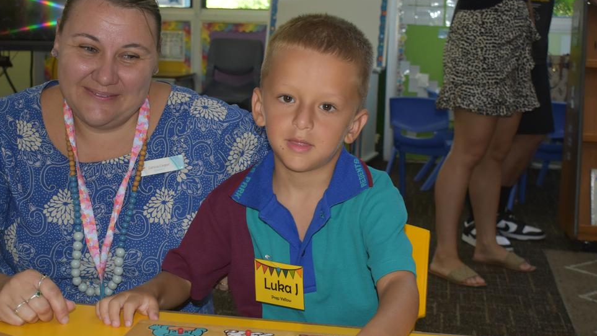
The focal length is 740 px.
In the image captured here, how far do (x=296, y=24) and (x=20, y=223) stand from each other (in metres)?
0.66

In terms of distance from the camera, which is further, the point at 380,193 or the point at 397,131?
the point at 397,131

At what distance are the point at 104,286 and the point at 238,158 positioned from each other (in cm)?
38

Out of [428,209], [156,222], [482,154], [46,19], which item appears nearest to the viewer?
[156,222]

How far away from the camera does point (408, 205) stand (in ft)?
15.8

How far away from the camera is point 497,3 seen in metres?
2.93

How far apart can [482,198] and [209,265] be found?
218 cm

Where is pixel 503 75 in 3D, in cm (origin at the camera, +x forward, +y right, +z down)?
(297, 82, -37)

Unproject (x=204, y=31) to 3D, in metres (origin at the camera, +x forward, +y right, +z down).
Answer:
(7.38, -0.95, -1.37)

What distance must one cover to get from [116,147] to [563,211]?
3.10 metres

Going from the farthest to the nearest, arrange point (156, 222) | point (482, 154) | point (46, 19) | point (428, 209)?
1. point (46, 19)
2. point (428, 209)
3. point (482, 154)
4. point (156, 222)

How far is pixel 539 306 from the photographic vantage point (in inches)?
117

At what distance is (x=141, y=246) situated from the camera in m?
1.44

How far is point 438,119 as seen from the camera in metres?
4.98

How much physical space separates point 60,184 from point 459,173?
6.37ft

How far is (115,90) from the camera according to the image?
1401 mm

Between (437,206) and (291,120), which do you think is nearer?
(291,120)

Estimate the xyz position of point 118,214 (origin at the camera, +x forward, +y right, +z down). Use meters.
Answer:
(1.43, -0.35, 0.09)

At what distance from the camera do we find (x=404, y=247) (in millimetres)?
1187

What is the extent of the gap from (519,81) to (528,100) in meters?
0.09

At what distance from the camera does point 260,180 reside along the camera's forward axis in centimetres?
131

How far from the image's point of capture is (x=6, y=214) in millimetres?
1446
